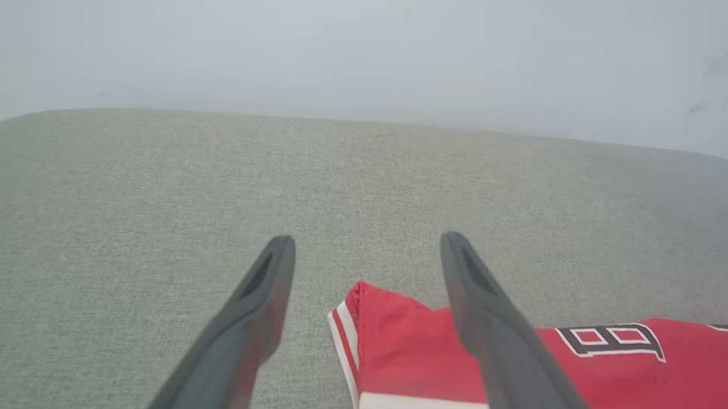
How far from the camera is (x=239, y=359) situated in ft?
0.226

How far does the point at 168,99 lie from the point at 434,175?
497mm

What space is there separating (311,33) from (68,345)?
1.697 ft

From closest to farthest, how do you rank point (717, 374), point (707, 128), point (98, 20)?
point (717, 374), point (98, 20), point (707, 128)

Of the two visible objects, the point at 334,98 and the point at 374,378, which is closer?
the point at 374,378

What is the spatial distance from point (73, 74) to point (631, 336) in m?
0.801

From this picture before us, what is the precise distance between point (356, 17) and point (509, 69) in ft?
0.911

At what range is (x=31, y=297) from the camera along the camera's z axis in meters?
0.228

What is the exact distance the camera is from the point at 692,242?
337 millimetres

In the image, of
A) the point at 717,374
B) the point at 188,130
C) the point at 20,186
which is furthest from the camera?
the point at 188,130

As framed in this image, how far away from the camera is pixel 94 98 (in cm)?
63.4

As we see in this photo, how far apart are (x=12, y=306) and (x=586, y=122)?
2.790 ft

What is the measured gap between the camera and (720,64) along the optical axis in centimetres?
65.6

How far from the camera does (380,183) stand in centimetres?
35.7

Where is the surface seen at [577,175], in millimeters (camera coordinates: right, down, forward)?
(249, -34, 416)

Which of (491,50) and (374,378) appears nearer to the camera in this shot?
(374,378)

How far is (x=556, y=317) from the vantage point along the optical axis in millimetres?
253

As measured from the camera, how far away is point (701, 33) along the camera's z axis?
61.6 cm

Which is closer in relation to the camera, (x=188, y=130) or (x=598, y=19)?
(x=188, y=130)

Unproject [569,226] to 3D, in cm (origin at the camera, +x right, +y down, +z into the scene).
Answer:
(19.3, 2.0, 33.4)

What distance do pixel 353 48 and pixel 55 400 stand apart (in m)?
0.561

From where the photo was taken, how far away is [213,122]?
44.6 centimetres

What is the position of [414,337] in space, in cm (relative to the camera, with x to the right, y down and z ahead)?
(2.9, 7.7, 21.0)
